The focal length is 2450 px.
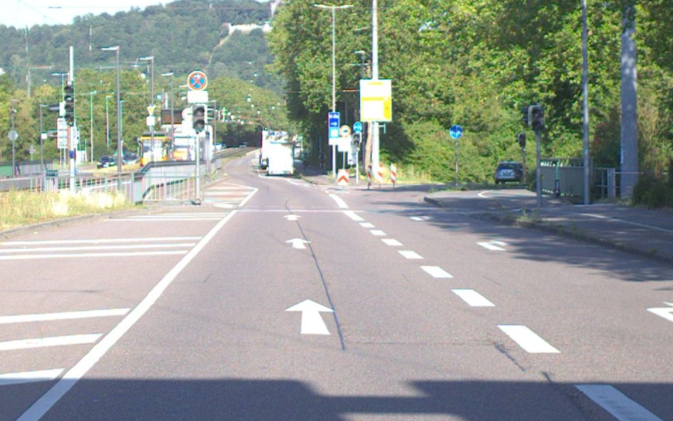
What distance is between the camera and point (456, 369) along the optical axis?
705 inches

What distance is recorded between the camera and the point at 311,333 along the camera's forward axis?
2149cm

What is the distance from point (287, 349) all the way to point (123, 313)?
411cm

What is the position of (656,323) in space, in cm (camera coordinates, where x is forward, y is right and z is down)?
(2348, 307, 108)

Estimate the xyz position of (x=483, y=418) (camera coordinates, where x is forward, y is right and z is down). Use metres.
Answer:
(14.40, 0.86, 1.21)

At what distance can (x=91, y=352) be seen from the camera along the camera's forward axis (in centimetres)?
1879

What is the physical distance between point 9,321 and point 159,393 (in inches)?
259

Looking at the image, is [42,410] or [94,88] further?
[94,88]

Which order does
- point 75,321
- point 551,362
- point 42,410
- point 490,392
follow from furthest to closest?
1. point 75,321
2. point 551,362
3. point 490,392
4. point 42,410

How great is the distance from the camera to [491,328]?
22.5 meters

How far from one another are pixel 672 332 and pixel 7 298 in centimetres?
725

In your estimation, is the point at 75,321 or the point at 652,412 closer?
the point at 652,412

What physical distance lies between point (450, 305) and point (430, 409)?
443 inches

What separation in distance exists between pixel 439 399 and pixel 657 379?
235 cm

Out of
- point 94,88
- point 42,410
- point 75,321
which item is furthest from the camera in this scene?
point 94,88

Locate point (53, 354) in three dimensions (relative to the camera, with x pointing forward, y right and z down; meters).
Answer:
(18.75, -2.16, 1.09)

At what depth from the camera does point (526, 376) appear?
17.5 m

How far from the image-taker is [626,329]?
22336mm

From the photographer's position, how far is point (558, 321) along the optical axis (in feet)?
77.2

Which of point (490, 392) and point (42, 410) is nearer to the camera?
point (42, 410)

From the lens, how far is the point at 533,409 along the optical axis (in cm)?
1499

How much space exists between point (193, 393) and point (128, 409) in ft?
4.02

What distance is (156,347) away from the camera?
64.4ft
